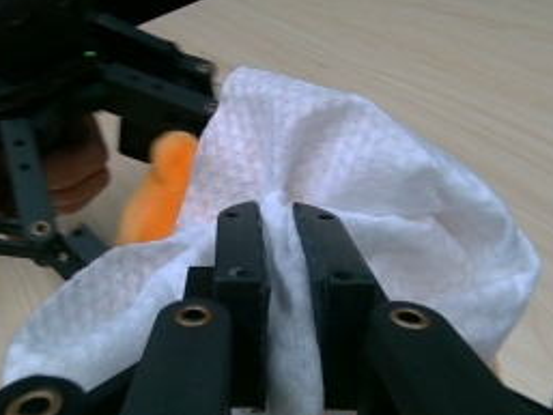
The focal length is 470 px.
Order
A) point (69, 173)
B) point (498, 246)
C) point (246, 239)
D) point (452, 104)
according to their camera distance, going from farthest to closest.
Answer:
point (452, 104) > point (69, 173) > point (498, 246) > point (246, 239)

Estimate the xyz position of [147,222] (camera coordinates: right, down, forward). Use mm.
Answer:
(-36, 4, 126)

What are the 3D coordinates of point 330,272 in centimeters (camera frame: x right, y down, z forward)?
(0.8, 1.0, 7.7)

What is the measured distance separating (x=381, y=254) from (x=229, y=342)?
0.057m

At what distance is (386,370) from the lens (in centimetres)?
6.3

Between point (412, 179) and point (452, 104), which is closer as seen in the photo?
point (412, 179)

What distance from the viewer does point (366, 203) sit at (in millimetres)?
121

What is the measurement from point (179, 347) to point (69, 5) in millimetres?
144

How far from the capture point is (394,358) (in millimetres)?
61

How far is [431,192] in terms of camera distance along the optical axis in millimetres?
113

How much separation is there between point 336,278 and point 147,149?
14.6cm

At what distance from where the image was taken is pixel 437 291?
112mm

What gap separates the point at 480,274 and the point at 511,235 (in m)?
0.011

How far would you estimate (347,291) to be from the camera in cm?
7.4

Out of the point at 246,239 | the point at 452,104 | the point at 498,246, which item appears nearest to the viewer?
the point at 246,239

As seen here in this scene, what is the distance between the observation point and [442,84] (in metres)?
0.370

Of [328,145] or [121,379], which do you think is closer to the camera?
[121,379]

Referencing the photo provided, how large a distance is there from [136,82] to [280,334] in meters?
0.132

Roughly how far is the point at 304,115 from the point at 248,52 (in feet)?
1.126

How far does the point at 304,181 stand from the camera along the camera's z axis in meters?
0.127

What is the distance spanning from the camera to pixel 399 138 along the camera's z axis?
115 millimetres

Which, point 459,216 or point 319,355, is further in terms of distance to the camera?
point 459,216

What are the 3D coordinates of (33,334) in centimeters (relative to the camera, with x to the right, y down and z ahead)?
(-5.0, 2.6, 9.1)
